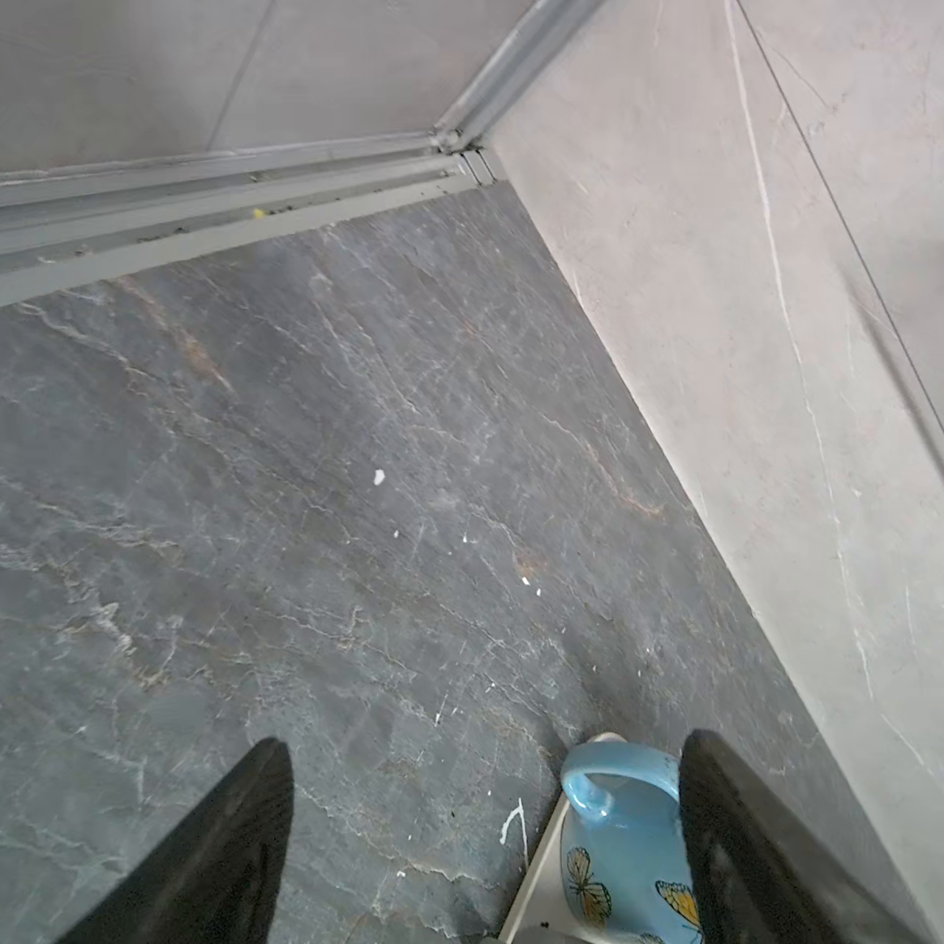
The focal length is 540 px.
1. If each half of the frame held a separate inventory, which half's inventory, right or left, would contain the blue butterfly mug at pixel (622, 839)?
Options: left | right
right
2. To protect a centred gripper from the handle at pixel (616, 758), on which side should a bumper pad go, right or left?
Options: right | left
right
